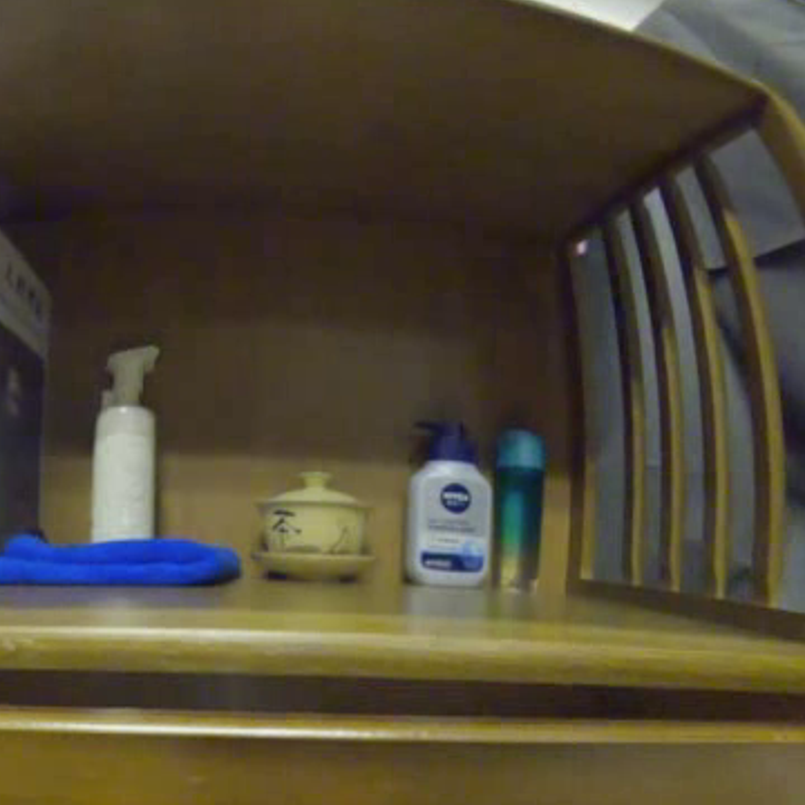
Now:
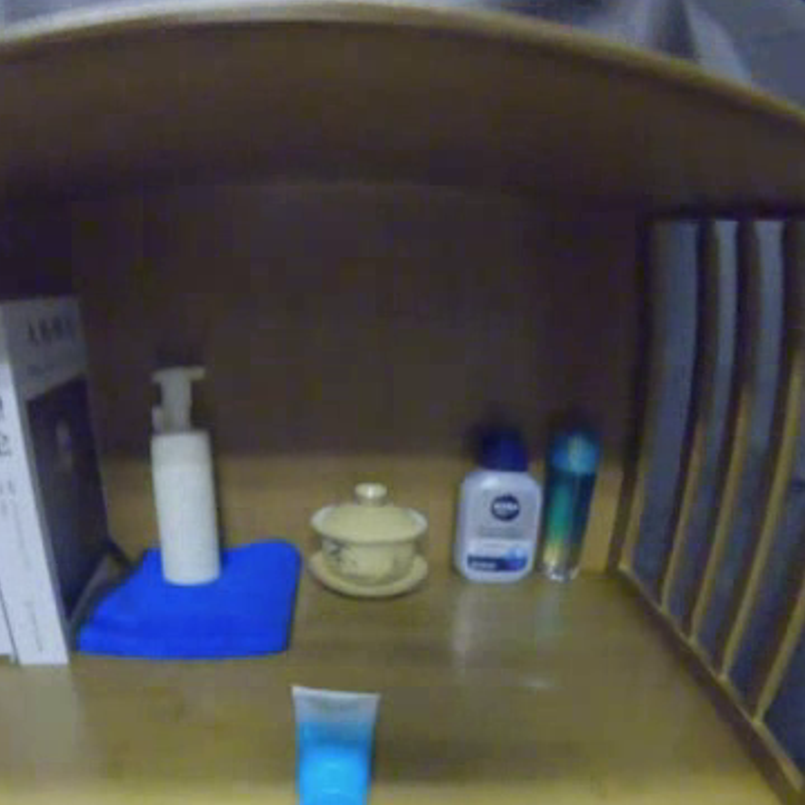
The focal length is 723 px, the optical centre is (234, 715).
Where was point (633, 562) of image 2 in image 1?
[596, 564]
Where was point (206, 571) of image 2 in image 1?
[137, 535]
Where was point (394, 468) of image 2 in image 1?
[341, 468]
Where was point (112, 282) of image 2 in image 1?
[88, 290]
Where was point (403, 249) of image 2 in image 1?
[352, 273]
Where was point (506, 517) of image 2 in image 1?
[457, 508]
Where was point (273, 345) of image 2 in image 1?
[227, 349]
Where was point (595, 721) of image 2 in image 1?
[591, 622]
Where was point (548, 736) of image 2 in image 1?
[541, 621]
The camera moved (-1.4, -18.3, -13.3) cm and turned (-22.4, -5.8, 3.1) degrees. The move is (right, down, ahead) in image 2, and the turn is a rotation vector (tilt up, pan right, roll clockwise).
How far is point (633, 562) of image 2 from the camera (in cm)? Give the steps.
Same point in image 1: (596, 564)
Lens distortion: too large to triangulate
Depth by eye ≈ 50.5 cm
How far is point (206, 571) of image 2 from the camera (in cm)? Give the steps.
Same point in image 1: (137, 535)
Lens distortion: too large to triangulate
Depth by eye ≈ 55.4 cm
